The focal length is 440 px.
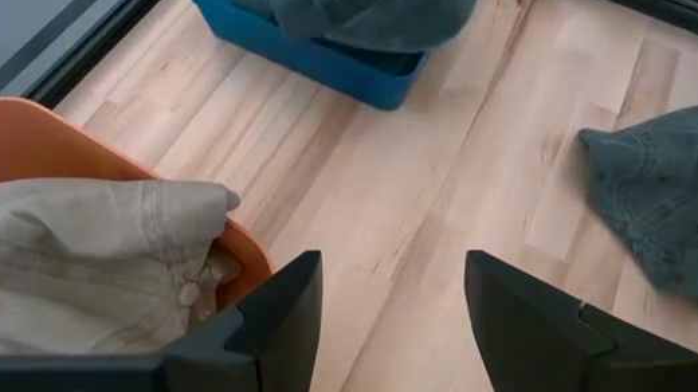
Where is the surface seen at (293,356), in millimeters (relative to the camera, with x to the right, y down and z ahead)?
(-10, 28, 76)

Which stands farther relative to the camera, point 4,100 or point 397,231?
point 397,231

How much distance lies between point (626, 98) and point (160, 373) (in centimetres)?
56.8

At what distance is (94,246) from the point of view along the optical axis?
23.5cm

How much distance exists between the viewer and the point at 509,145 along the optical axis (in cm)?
45.0

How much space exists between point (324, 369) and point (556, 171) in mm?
299

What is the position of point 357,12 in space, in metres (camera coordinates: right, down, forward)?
(0.008, -0.159, 0.376)

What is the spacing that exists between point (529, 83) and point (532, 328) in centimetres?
47.0

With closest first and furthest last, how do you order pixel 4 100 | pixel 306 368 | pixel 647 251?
1. pixel 306 368
2. pixel 4 100
3. pixel 647 251

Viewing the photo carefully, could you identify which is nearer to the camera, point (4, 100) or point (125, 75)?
point (4, 100)

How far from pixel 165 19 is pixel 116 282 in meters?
0.352

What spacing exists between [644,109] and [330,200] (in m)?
0.369

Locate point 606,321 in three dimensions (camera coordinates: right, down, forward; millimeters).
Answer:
(41, 20, 67)

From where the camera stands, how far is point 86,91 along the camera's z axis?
457 mm

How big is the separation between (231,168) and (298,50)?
0.446 feet

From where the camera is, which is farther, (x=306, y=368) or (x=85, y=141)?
(x=85, y=141)

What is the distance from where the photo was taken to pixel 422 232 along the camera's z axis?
0.408 m

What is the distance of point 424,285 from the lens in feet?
1.273

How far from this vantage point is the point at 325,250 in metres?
0.398

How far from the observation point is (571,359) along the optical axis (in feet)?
0.205

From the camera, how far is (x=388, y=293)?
15.12 inches

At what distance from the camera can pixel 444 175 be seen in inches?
17.05

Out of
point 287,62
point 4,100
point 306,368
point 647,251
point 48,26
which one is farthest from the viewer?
point 48,26
